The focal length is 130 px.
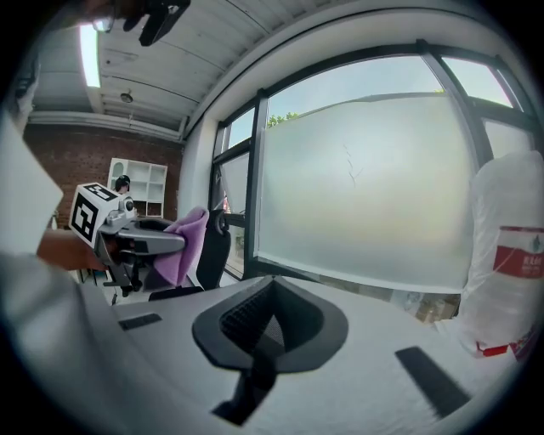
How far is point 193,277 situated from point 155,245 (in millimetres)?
2007

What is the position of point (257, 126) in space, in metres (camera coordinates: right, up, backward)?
(-0.166, 0.892, -1.146)

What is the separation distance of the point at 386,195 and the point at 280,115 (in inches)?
46.91

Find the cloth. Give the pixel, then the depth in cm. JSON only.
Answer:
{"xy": [195, 234], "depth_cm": 17.7}

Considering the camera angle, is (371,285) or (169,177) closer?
(371,285)

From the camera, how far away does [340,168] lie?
0.767 meters

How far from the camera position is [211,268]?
2.589 feet

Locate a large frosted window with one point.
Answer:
(365, 196)

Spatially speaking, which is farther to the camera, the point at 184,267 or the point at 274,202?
the point at 274,202

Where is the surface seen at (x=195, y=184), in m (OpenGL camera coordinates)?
(-1.083, 0.412, -1.614)

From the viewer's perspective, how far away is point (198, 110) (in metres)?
1.523

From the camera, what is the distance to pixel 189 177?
1.693m

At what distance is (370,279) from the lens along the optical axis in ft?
2.062

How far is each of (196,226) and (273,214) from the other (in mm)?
966

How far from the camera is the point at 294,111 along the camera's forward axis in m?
1.014

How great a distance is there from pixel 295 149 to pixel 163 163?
2658 millimetres

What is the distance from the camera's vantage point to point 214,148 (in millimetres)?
1748

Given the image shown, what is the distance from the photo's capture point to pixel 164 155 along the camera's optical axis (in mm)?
2014

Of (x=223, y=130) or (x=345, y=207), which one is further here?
(x=223, y=130)
